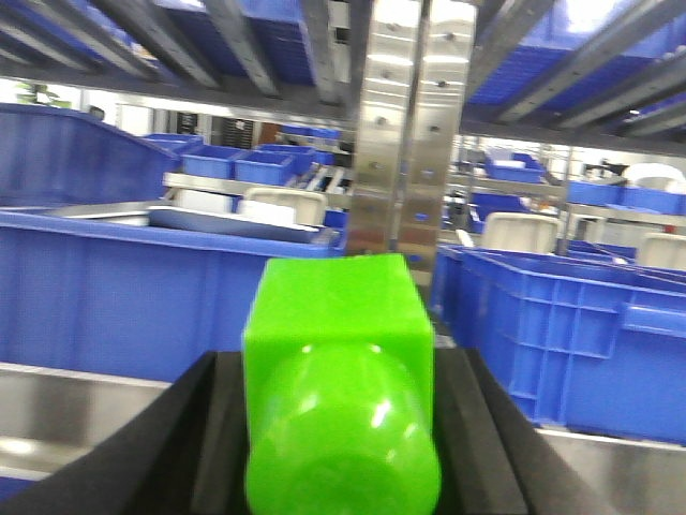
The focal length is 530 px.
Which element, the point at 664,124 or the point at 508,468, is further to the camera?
the point at 664,124

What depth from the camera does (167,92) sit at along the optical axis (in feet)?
3.67

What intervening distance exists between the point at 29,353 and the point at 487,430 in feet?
1.81

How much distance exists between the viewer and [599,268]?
0.86 meters

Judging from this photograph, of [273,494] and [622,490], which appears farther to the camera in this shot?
[622,490]

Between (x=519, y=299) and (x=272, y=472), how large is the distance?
520 millimetres

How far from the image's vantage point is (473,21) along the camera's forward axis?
0.57m

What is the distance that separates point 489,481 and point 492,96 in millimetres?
1104

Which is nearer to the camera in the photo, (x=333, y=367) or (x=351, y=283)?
(x=333, y=367)

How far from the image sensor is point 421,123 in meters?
0.60

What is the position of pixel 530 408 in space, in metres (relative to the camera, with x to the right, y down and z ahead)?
(0.203, 0.178, 0.548)

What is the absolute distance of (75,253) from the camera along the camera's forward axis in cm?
51.3

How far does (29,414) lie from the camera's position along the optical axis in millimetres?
505

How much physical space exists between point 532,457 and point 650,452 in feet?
1.81

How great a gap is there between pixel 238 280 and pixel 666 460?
1.477ft

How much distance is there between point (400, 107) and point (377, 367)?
0.55 meters

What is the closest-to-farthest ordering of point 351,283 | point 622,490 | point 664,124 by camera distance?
point 351,283 < point 622,490 < point 664,124

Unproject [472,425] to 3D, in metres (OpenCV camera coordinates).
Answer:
(0.023, 0.031, 0.087)

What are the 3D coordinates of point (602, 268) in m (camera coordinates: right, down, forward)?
(0.436, 0.055, 0.860)

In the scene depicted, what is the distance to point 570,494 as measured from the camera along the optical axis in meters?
0.07

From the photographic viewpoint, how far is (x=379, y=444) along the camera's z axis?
75mm

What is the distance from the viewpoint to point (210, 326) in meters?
0.52

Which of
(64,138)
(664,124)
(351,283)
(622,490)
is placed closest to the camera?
(351,283)
